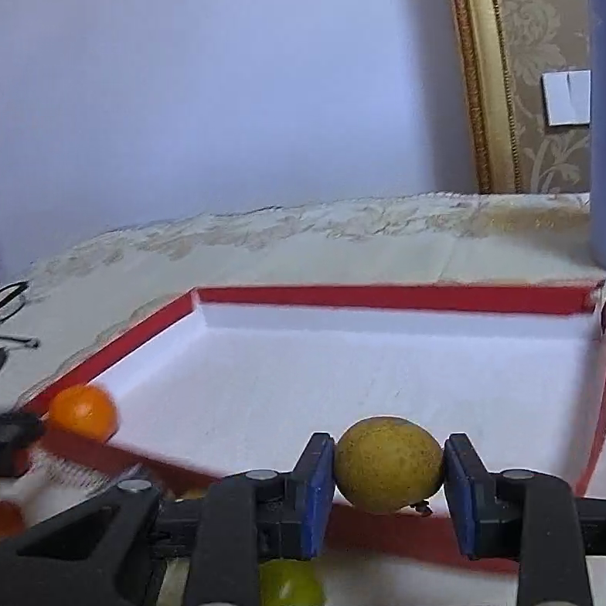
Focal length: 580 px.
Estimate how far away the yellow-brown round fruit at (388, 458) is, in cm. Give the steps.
Physical size ≈ 2.3 cm
Endpoints: (388, 416), (388, 514)
Size in pixels = 514 − 416 = 98 px
Distance = focal length × physical size ÷ size in pixels = 580 × 2.3 ÷ 98 = 13.6 cm
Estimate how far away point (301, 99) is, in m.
1.05
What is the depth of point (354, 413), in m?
0.32
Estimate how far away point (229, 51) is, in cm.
102.3
